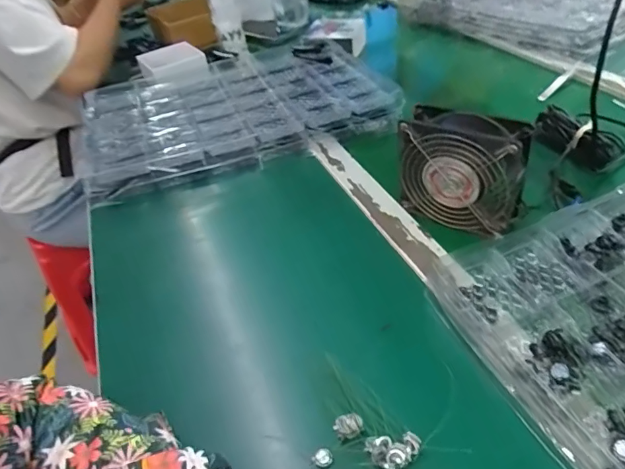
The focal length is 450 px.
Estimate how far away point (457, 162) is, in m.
0.436
